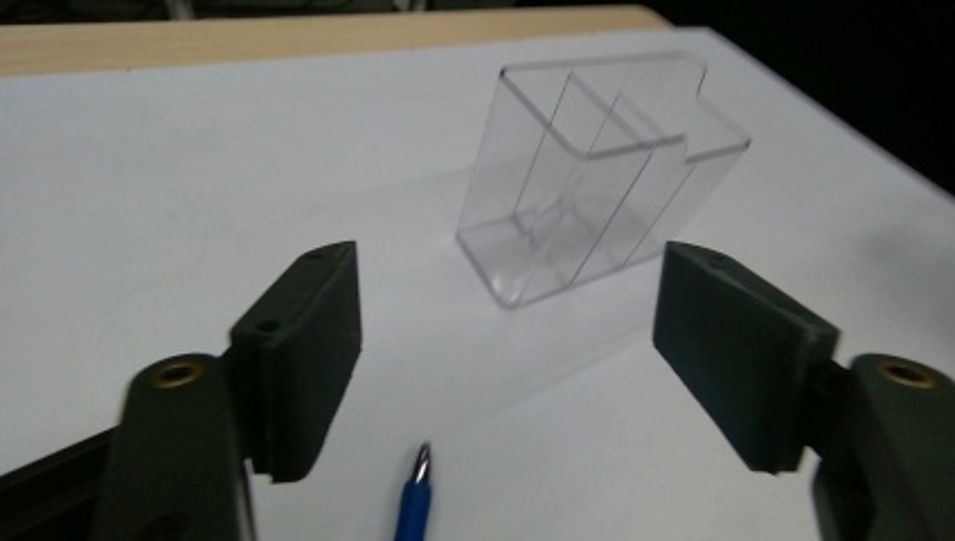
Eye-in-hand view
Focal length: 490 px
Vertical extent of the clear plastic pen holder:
0.101 m
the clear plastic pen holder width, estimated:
0.144 m
